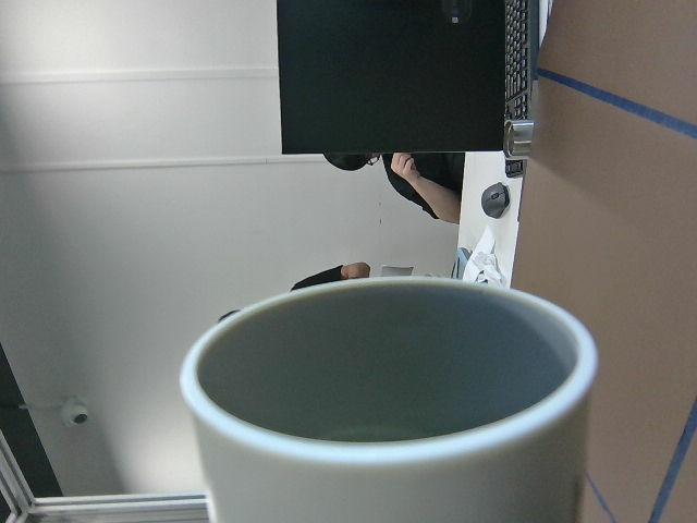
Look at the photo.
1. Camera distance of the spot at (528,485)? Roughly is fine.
0.1 m.
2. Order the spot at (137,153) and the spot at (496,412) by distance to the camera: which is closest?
The spot at (496,412).
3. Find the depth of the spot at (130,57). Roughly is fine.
2.5 m.
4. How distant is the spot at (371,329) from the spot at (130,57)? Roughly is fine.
2.8 m.
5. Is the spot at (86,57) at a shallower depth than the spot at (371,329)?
Nope.
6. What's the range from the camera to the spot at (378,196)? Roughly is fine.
2.8 m.
